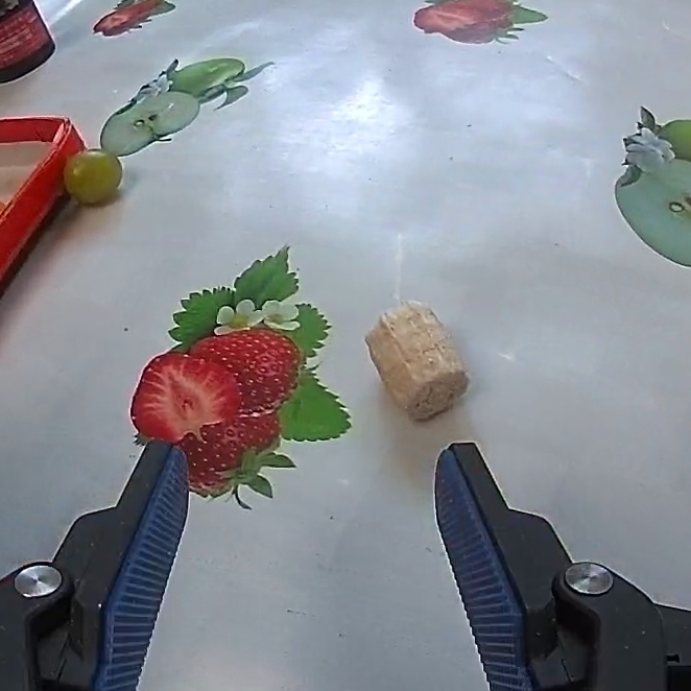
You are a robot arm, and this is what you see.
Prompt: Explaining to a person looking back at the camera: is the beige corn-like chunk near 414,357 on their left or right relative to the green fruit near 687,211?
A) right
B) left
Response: A

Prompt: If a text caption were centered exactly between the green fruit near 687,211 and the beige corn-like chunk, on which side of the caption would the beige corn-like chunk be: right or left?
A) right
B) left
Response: B

